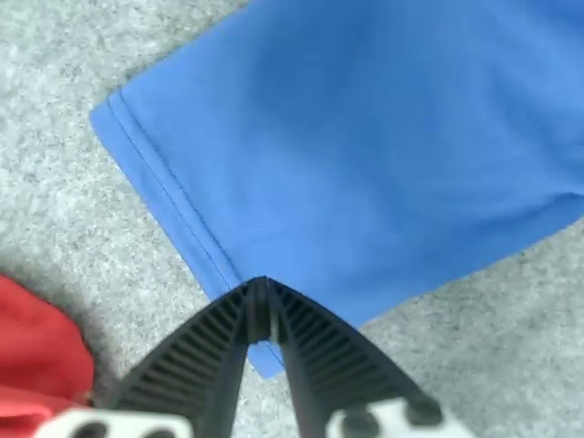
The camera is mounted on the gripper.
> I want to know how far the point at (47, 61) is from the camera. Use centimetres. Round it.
19 centimetres
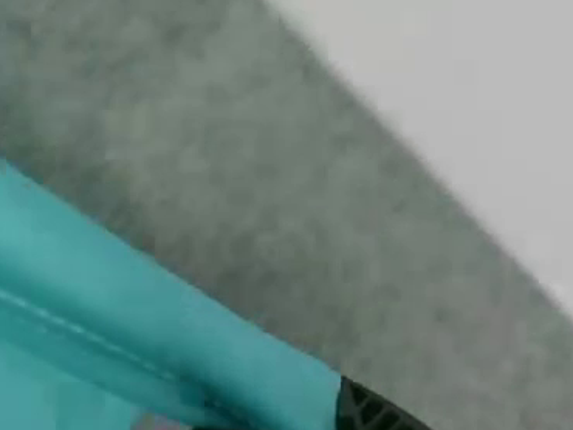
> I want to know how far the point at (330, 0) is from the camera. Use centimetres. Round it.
31 centimetres
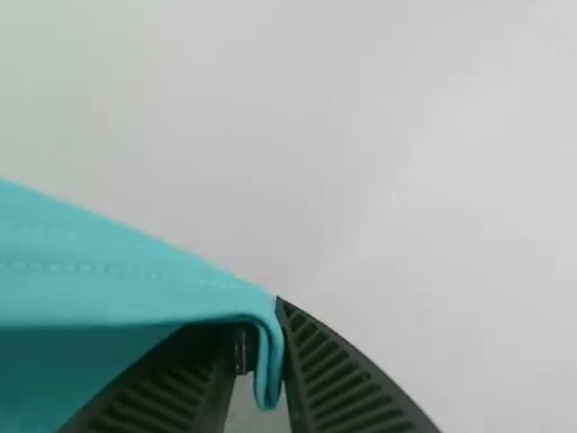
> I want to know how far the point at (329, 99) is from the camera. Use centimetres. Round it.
55 centimetres
